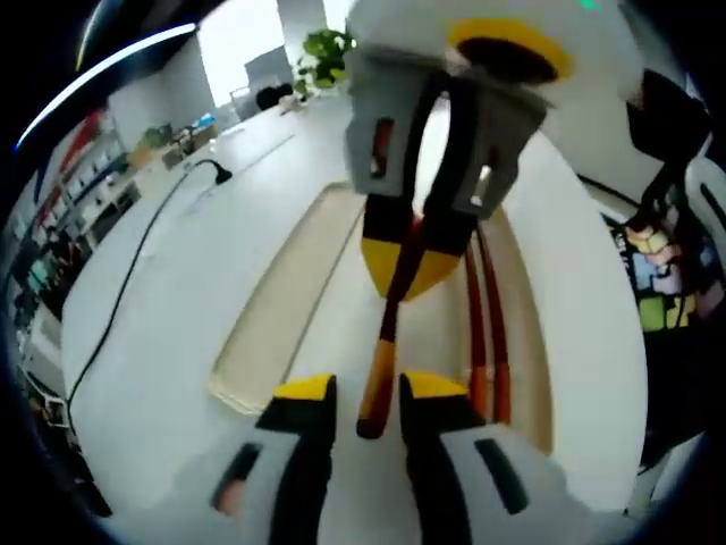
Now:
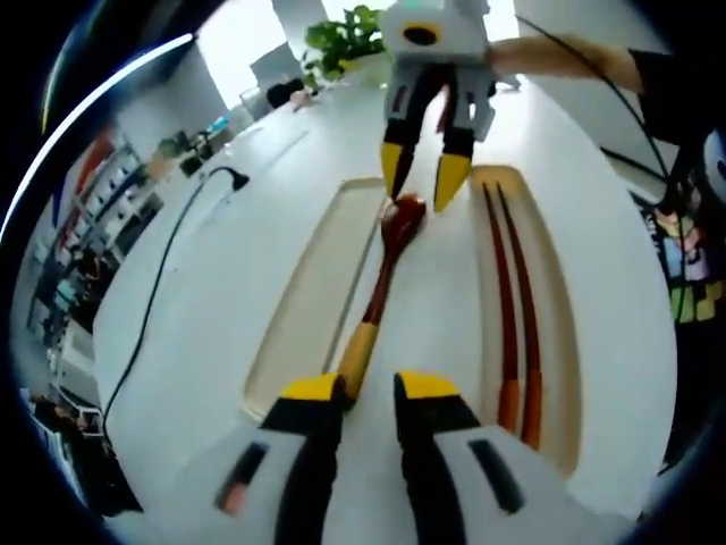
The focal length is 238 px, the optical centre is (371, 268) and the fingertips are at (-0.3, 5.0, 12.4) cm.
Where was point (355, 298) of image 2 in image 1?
[329, 291]
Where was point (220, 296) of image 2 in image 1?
[195, 284]
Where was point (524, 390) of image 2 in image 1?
[492, 380]
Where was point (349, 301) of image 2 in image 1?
[323, 294]
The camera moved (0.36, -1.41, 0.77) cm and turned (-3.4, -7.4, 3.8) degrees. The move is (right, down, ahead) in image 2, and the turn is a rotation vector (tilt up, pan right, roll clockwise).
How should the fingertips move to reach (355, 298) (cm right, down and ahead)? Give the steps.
Same point in image 1: (329, 291)
Lens distortion: small
Without the rotation = (329, 291) rotated by (3.4, 7.4, -3.8) degrees = (361, 278)
Parallax in y = 278 - 298 = -20 px
Pixels from centre = 278 - 268 = 10 px
Depth = (focal length * move down - pixels from centre * move ahead) / parallax = (238 * (-1.41) - 10 * 0.77) / (-20) = (-335.58 - 7.7) / (-20) = -343.28 / (-20) = 17.2 cm
Right of the camera = (x - centre x) * depth / focal length = (355 - 371) * 17.2 / 238 = -1.2 cm
Down from the camera = (y - centre y) * depth / focal length = (298 - 268) * 17.2 / 238 = 2.2 cm
Offset = (right, down, depth) - fingertips = (-1.2, 2.2, 17.2) - (-0.3, 5.0, 12.4) = (-0.9, -2.8, 4.8) cm
Between the fingers? no
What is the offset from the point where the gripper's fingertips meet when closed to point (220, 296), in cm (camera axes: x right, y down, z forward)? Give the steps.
Same point in image 1: (195, 284)
Lens distortion: too large to triangulate
Depth by eye: about 20.4 cm
Right of the camera: about -15.1 cm
Down from the camera: about 2.8 cm
Offset = (right, down, depth) - fingertips = (-15.1, 2.8, 20.4) - (-0.3, 5.0, 12.4) = (-14.8, -2.2, 8.0) cm
Between the fingers? no
